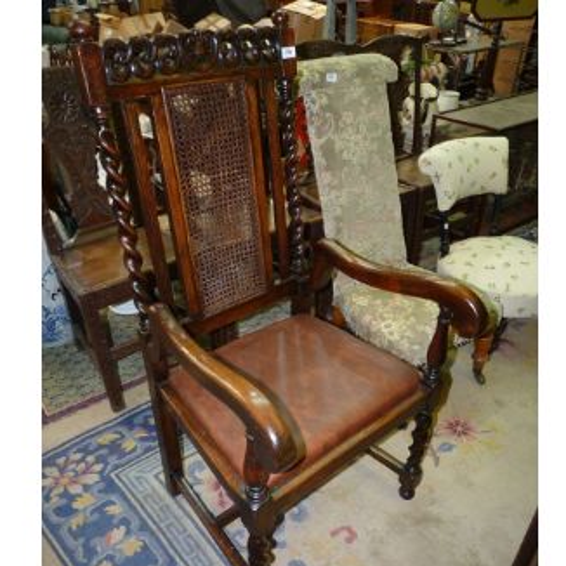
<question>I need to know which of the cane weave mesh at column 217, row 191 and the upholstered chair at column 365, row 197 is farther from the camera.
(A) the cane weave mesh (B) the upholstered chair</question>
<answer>(B)</answer>
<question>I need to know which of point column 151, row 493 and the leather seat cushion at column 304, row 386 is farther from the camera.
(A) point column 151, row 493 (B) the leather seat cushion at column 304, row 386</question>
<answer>(A)</answer>
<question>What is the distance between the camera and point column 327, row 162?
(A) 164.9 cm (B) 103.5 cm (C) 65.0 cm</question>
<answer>(A)</answer>
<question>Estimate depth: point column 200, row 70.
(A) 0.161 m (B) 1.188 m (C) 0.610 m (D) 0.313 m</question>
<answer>(B)</answer>
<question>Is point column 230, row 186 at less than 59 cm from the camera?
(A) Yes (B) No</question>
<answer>(B)</answer>
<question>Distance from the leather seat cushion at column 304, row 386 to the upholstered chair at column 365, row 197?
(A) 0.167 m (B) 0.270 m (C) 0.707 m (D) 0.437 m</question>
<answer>(C)</answer>
